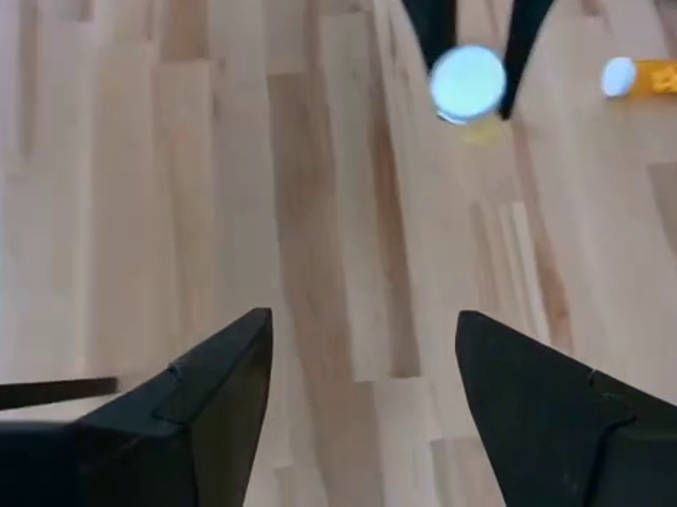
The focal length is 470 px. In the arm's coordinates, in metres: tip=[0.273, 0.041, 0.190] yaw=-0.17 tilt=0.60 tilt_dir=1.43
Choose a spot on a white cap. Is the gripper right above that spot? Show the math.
White cap: pixel (618, 79)
Going straight down, the gripper lands at: (354, 358)
Gap right in the picture ≈ 0.195 m
Gap up in the picture ≈ 0.197 m
Picture right, in the arm's axes = (cos(yaw), sin(yaw)) = (cos(-0.17), sin(-0.17)) = (0.986, -0.169)
Picture up, in the arm's axes = (-sin(yaw), cos(yaw)) = (0.169, 0.986)
Move = gap right × picture right + gap up × picture up = 0.195 × (0.986, -0.169) + 0.197 × (0.169, 0.986) = (0.226, 0.161) m
Target = tip + move = (0.273, 0.041) + (0.226, 0.161) = (0.499, 0.202) m
Length of the move = √(0.226² + 0.161²) = 0.277 m
Lined up (within 0.02 m)? 0.277 ≥ 0.02, so no
